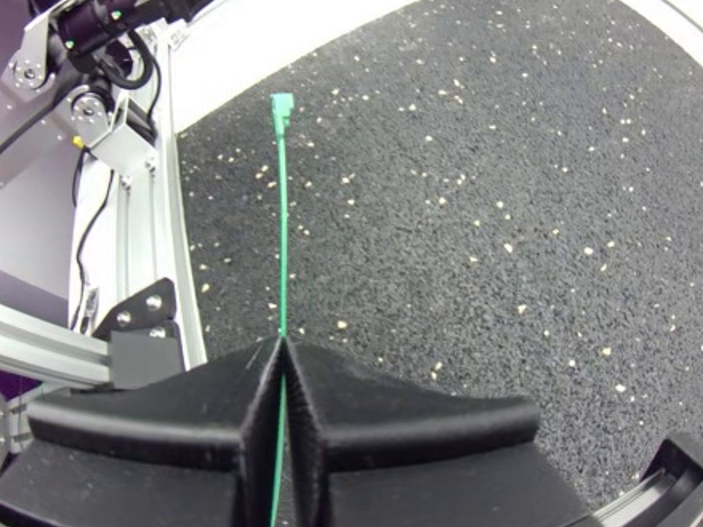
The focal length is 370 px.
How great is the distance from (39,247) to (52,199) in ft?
0.954

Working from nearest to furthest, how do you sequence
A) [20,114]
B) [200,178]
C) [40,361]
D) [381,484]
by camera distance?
[381,484] → [40,361] → [20,114] → [200,178]

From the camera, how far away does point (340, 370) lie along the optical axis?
70 mm

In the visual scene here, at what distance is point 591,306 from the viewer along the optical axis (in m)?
0.196

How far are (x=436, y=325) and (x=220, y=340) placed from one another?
0.164m

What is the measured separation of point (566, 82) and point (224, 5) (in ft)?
2.094

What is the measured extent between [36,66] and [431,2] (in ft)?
1.422

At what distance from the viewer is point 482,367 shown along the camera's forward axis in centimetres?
20.7

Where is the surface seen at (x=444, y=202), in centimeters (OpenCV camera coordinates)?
(6.8, -4.3, 25.5)

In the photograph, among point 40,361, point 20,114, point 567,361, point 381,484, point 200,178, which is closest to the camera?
point 381,484

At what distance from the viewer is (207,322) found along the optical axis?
0.919 feet

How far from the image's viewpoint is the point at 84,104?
0.257 metres

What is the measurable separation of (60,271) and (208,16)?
1.275 m

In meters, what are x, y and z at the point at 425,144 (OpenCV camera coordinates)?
(0.061, -0.093, 0.278)

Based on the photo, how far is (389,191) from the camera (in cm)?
27.2

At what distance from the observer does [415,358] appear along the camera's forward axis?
22.2 centimetres

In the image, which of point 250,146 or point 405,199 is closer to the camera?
point 405,199

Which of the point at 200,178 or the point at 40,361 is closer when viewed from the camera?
the point at 40,361

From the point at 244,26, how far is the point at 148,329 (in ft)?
1.667

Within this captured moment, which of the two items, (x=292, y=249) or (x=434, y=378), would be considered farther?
(x=292, y=249)

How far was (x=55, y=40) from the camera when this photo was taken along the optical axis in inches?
7.65

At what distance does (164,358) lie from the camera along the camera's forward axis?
0.739 ft

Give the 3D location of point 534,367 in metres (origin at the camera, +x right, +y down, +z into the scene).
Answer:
(0.113, 0.063, 0.196)
